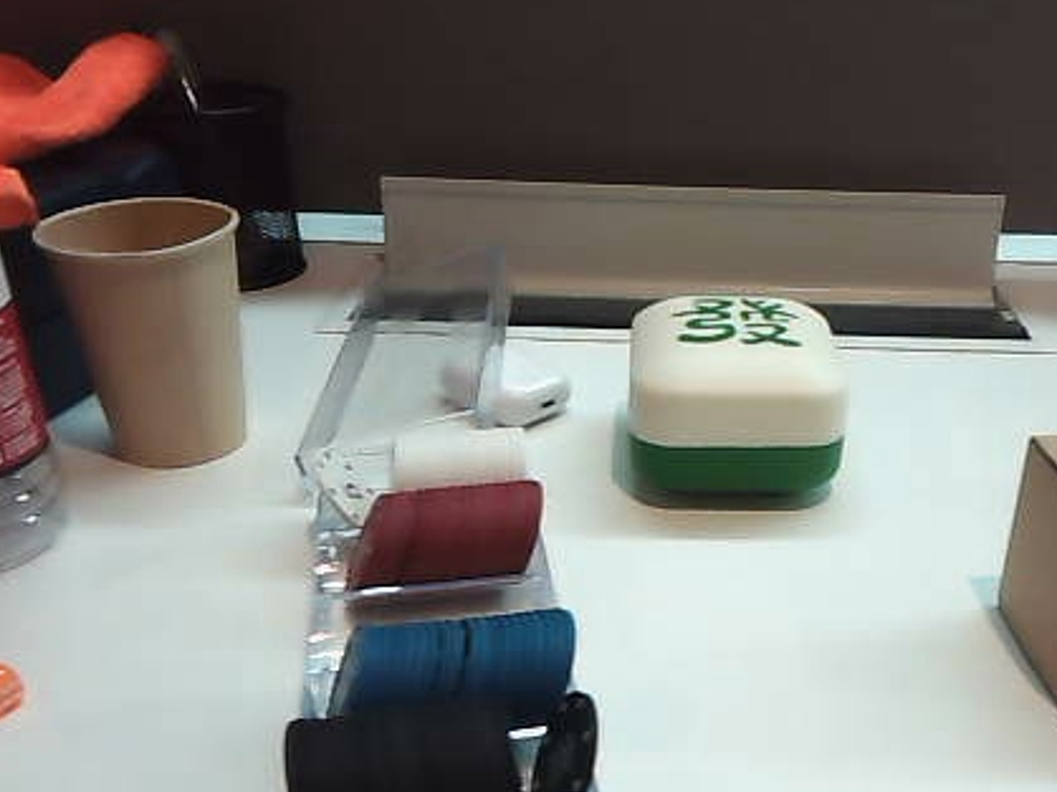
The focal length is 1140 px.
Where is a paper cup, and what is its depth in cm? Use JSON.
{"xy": [142, 269], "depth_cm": 42.8}
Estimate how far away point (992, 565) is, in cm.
42.8
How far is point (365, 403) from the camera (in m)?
0.530
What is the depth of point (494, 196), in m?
0.676
